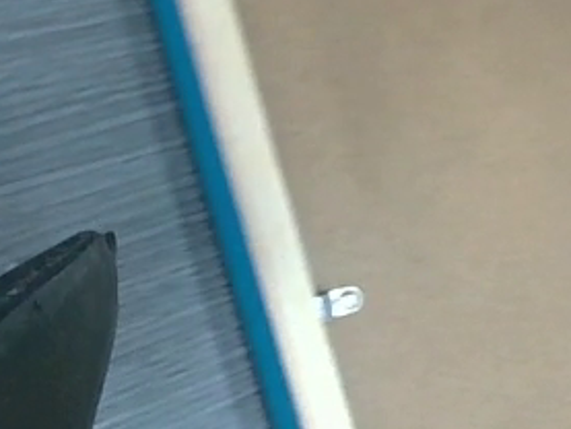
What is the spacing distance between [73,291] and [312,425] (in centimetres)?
12.8

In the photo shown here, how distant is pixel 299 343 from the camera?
0.796 feet

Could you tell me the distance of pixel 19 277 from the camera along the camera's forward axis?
0.413 ft

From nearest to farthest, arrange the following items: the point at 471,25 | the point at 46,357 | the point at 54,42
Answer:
1. the point at 46,357
2. the point at 54,42
3. the point at 471,25

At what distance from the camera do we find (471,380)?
10.80 inches

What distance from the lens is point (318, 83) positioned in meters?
0.256

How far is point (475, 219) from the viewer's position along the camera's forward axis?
277 mm

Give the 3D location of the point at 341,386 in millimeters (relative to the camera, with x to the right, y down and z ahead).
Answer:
(16, 47, 248)

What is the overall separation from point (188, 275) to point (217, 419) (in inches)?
1.58

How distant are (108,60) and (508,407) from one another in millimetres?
160

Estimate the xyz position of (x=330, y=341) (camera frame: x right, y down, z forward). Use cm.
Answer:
(1.4, 3.6, 25.6)

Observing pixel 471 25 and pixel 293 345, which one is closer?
pixel 293 345

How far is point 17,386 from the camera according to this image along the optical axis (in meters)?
0.111

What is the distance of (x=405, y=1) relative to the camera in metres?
0.270

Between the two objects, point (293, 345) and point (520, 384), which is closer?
point (293, 345)

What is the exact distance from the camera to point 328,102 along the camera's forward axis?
257mm

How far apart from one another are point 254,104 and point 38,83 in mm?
56

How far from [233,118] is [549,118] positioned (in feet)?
0.379

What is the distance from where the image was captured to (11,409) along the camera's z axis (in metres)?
0.109

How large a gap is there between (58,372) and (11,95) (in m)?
0.124

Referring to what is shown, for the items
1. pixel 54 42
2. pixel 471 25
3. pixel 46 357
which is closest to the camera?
pixel 46 357

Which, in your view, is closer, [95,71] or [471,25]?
[95,71]

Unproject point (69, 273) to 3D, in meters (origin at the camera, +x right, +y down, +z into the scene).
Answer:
(-0.030, 0.008, 0.129)
